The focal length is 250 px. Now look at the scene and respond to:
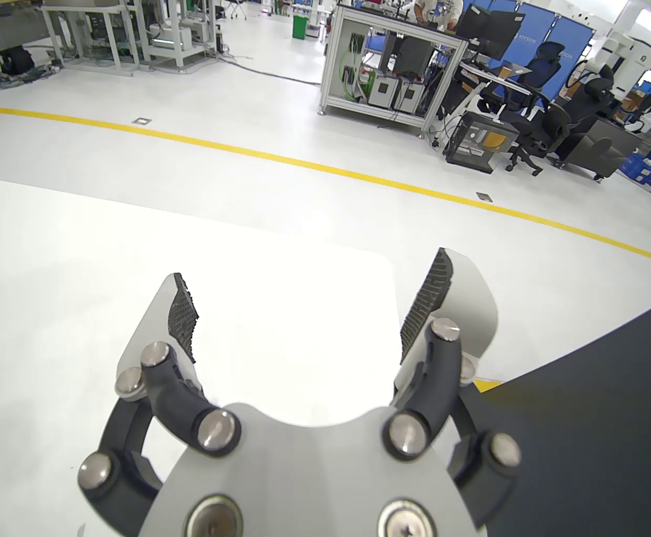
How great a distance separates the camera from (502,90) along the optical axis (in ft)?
8.34

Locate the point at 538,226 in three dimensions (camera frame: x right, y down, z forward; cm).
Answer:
(167.9, -32.6, 195.7)

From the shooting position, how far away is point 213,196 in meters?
1.50

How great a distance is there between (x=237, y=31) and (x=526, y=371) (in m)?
7.10

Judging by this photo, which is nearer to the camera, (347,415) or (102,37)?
(347,415)

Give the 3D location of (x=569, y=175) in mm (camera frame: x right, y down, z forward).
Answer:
(2995, -1138, 2949)

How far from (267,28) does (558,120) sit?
651.2 cm

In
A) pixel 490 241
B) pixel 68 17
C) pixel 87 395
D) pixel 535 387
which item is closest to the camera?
pixel 87 395

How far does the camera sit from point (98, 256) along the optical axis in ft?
1.13

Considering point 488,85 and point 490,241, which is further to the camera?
point 488,85

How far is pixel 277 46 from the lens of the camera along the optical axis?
4.64 m

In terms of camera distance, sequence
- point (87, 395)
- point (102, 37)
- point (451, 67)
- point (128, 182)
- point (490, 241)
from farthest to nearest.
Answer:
point (102, 37), point (451, 67), point (490, 241), point (128, 182), point (87, 395)

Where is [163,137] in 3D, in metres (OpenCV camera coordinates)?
(-1.263, -1.010, 1.848)

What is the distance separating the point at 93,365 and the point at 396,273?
4.145 ft

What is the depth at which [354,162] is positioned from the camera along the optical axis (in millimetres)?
2054

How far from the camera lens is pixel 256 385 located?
0.28 meters

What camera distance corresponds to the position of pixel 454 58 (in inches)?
85.76

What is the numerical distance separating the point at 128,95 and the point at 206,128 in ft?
3.66

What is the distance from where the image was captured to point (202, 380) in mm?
271

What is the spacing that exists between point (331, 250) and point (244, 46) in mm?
5697

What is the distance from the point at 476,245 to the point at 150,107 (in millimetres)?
2965

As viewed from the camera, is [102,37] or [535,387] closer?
[535,387]

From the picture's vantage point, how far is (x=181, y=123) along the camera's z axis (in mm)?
2025
